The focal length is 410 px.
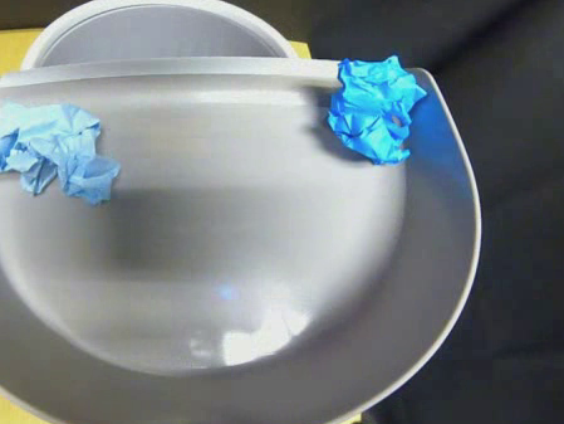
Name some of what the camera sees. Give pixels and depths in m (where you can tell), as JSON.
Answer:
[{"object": "grey dustpan", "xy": [197, 259], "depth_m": 0.152}, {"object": "white ribbed garbage bin", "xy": [155, 28]}]

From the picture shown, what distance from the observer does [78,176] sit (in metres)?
0.145

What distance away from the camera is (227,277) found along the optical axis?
0.153 m

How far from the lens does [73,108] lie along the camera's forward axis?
0.144 metres

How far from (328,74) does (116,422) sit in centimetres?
16.8

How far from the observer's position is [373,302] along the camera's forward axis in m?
0.152

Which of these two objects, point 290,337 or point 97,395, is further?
point 290,337

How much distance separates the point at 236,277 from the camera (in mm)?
154

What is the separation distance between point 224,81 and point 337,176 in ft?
0.215

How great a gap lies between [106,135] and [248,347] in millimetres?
113

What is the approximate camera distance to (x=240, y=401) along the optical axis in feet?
0.391

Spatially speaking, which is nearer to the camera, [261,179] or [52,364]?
[52,364]

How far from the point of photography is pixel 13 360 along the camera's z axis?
0.100m

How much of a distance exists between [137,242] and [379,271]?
9.8 centimetres

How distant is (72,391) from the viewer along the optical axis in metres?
0.104

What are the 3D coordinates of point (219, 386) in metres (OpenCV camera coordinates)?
(-0.019, 0.070, 0.128)

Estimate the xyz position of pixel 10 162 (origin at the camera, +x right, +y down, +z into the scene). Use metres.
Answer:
(-0.109, -0.024, 0.135)
